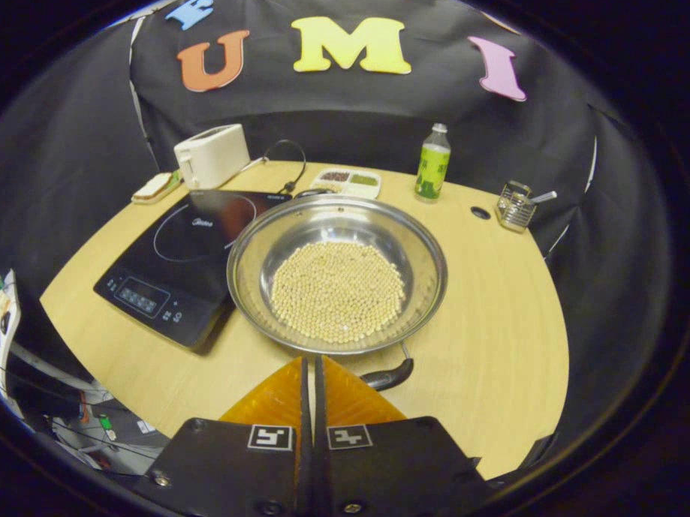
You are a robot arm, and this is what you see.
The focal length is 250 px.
1. Need to know if point <290, 157> is further from the camera than point <457, 216>. Return JSON.
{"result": true}
2. Report the depth value at point <247, 275>. I need it in centimetres. Return JSON.
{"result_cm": 28.8}
3. How far is point <290, 157> located from point <247, 275>? I need it in centimetres. Return JSON.
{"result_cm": 59.3}
4. Report the point-to-point distance between point <138, 114> and point <416, 202>. I need it in centimetres. Return JSON.
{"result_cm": 96.7}
5. Q: distance between point <457, 216> and point <417, 222>? I need it in centimetres. Return JSON.
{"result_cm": 24.5}
